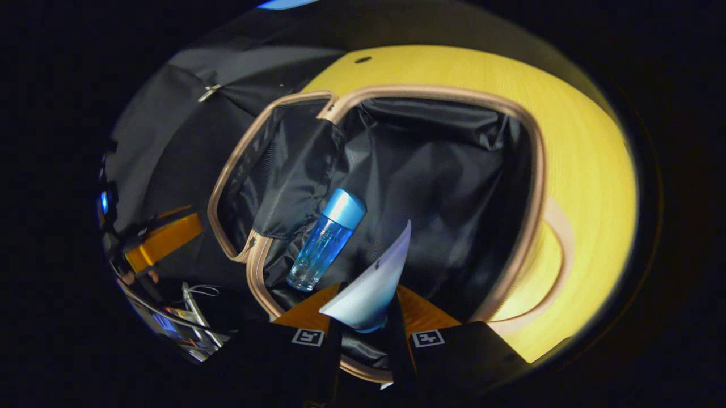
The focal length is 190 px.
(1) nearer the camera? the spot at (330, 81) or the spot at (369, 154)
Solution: spot at (369, 154)
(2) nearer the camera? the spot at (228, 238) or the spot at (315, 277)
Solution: spot at (315, 277)
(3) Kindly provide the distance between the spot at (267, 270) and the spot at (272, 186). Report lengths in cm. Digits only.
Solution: 12.5
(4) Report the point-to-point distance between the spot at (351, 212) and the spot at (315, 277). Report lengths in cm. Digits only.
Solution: 10.5
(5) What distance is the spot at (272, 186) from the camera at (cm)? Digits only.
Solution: 20.2
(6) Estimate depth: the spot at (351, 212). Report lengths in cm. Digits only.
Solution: 20.7
